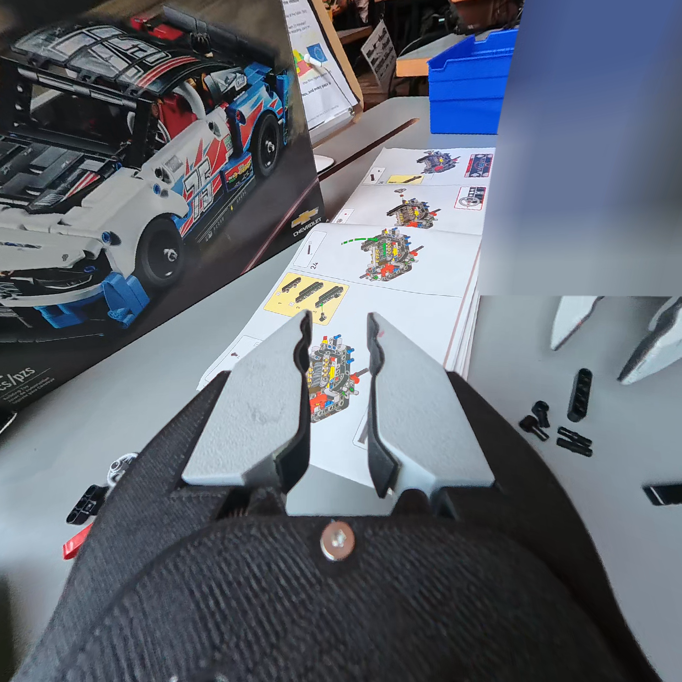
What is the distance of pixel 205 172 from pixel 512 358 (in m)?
0.312

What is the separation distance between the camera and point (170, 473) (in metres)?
0.064

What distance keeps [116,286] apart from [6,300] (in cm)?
6.9

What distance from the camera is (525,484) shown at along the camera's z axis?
62 mm

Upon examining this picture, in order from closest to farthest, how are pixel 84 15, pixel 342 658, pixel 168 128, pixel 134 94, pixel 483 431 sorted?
pixel 342 658, pixel 483 431, pixel 84 15, pixel 134 94, pixel 168 128

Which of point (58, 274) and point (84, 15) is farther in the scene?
point (58, 274)

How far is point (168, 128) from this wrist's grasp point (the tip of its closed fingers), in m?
0.229

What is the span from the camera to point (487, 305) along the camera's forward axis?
0.827 feet

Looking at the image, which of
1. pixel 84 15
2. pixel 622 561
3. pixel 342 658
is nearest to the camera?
pixel 342 658

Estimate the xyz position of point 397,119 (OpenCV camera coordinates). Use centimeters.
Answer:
(12.3, -48.5, 62.7)

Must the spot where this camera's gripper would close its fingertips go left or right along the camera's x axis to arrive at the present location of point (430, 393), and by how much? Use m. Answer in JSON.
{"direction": "right", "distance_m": 0.027}

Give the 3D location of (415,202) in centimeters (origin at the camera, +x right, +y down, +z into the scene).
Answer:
(9.7, -18.1, 37.3)

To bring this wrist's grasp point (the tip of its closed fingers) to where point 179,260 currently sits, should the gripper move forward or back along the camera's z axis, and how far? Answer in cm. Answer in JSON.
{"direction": "forward", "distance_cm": 13.7}

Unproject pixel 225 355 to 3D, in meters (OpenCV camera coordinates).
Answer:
(-0.107, 0.013, 0.263)

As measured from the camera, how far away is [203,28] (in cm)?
21.8

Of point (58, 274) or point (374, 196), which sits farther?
point (374, 196)

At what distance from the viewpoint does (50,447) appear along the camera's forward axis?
0.230 metres

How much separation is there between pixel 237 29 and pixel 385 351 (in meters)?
0.302

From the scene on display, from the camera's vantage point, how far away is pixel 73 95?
194 millimetres

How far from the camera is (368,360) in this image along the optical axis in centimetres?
22.9

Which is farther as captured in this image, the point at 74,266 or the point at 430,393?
the point at 74,266

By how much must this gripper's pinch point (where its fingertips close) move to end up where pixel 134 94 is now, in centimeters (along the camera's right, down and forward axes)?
(-15.3, -16.8, 6.0)

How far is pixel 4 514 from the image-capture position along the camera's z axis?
0.201m

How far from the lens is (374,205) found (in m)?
0.389

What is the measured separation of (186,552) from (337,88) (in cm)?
59.2

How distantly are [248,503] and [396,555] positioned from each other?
3.5 centimetres

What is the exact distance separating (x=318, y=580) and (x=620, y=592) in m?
0.174
